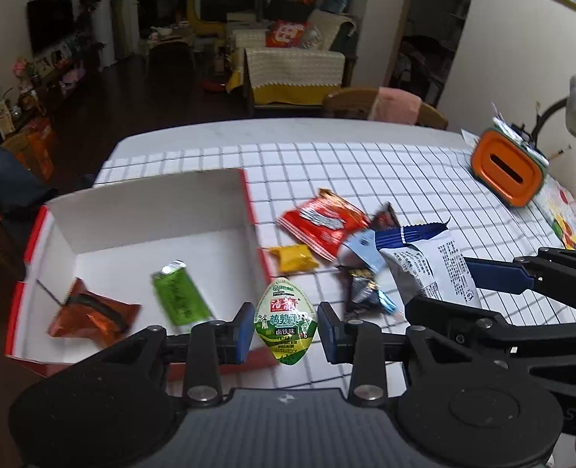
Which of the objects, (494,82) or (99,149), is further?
(99,149)

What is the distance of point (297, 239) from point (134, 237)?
238 mm

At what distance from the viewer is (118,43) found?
123.16 inches

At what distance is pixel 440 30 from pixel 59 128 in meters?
4.431

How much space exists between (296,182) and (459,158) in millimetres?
475

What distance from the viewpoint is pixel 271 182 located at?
0.492 meters

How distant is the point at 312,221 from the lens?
1.319 feet

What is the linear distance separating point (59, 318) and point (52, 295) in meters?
0.048

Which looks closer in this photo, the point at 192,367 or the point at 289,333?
the point at 192,367

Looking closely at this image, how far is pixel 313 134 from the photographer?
0.613 m

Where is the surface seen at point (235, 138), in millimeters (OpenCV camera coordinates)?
(-111, -204, 575)

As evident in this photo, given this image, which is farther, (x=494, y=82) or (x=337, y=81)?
(x=337, y=81)

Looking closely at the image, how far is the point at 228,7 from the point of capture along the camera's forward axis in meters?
3.476

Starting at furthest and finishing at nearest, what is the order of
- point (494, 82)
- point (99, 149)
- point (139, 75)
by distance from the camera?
point (139, 75) → point (99, 149) → point (494, 82)

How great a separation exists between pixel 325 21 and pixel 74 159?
220.3cm

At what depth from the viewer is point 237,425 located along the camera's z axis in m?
0.048

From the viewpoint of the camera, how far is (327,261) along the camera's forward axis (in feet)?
1.291

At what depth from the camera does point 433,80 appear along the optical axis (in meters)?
2.678

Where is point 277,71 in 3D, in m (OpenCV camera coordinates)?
(-0.073, -1.141, 1.771)

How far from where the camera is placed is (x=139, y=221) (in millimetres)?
350

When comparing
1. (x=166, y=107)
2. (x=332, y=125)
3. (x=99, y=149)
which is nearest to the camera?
(x=332, y=125)

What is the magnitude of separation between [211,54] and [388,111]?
3492 mm

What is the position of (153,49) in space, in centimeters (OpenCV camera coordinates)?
(-154.0, -215.1, 251.3)
